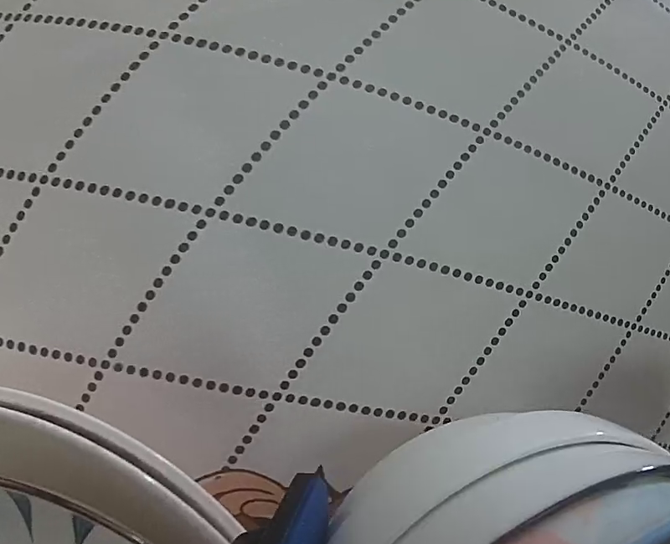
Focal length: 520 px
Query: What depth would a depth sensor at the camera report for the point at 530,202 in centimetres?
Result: 18.8 cm, roughly.
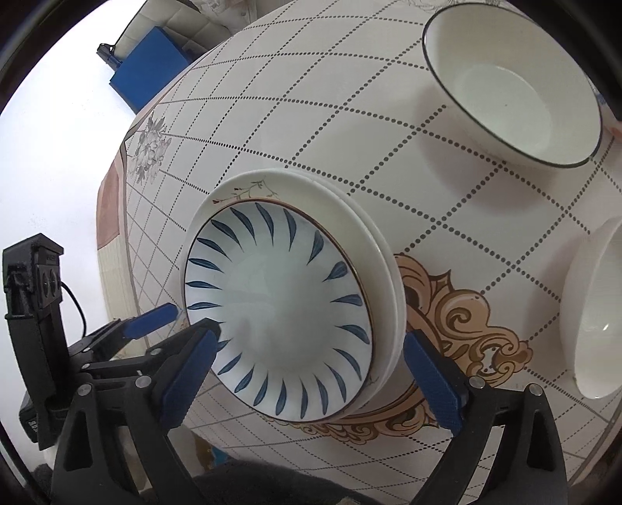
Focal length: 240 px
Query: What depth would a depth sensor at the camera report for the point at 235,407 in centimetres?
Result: 27.5 cm, roughly.
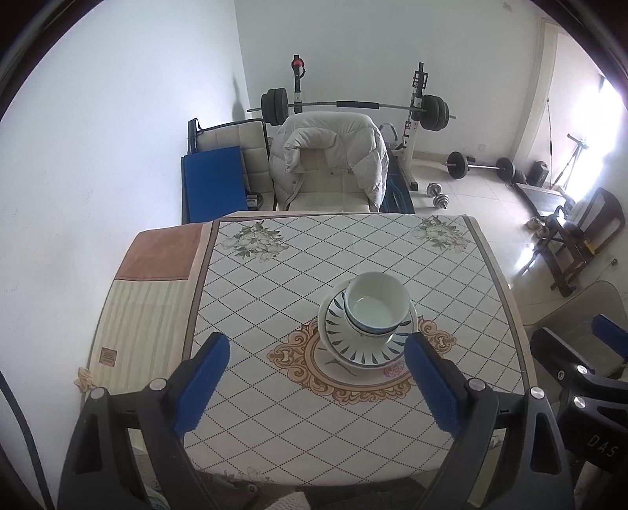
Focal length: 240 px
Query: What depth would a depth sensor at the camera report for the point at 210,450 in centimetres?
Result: 33.3 cm, roughly.
